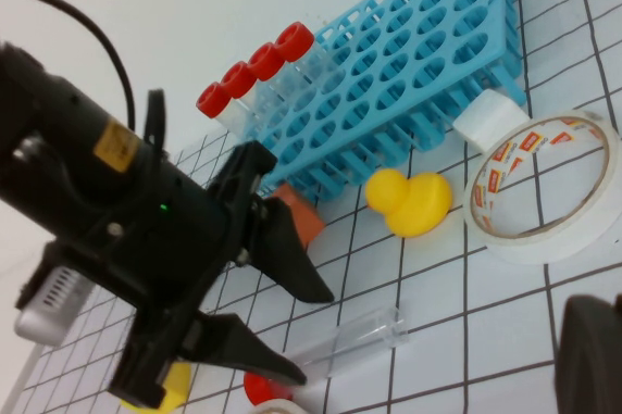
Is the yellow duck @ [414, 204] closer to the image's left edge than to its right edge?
no

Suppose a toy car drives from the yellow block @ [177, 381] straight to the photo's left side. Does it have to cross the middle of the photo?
no

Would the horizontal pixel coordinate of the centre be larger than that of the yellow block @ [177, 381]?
yes

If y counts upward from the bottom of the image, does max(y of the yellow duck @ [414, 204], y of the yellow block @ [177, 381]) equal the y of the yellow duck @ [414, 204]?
yes

